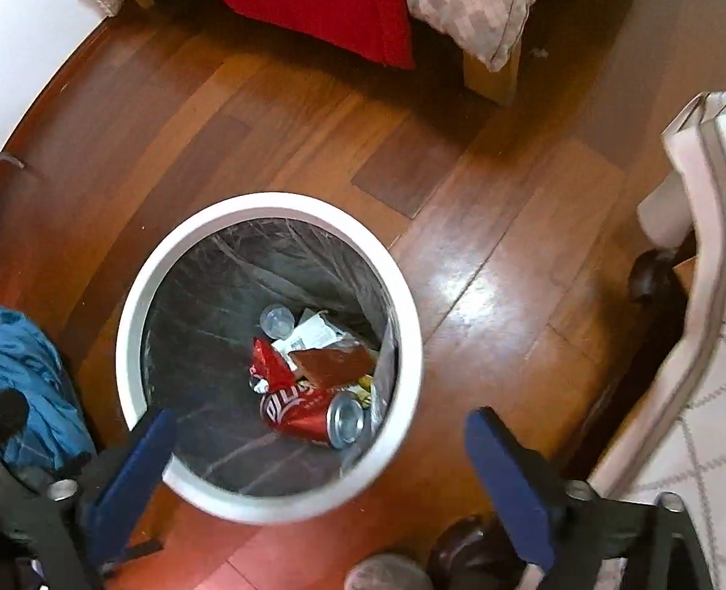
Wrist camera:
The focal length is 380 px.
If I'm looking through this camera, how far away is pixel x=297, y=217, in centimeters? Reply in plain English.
The depth of pixel x=297, y=217 is 28.0 centimeters.
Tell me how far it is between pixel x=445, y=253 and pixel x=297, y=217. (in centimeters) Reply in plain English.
The estimated distance from pixel x=297, y=217 to pixel x=445, y=253 is 29.5 centimeters.
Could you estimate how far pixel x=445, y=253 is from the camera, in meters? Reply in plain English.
Pixel x=445, y=253 is at a depth of 0.524 meters.
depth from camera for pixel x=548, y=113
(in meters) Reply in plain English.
The distance between the lens and pixel x=548, y=113 is 0.541 meters.
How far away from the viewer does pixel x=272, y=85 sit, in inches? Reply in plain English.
Pixel x=272, y=85 sits 26.4 inches from the camera.
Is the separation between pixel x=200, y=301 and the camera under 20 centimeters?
no
